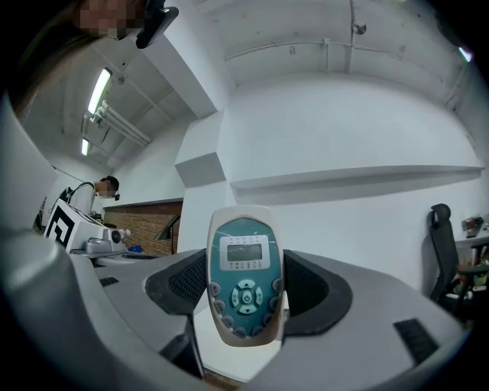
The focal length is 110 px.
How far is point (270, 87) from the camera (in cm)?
111.4
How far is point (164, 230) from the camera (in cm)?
83.4
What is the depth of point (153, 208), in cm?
130.1
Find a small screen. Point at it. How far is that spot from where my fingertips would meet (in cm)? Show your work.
Where the fingertips would meet: at (239, 248), depth ≈ 10.7 cm
Small screen: at (244, 252), depth ≈ 7.7 cm
Forward = object depth − fingertip depth = 7.7 − 10.7 = -3.0 cm
Right of the fingertips ≈ 0.6 cm
Down from the fingertips ≈ -1.1 cm
Total distance = √(forward² + right² + down²) = √((-3.0)² + 0.6² + (-1.1)²) = 3.3 cm
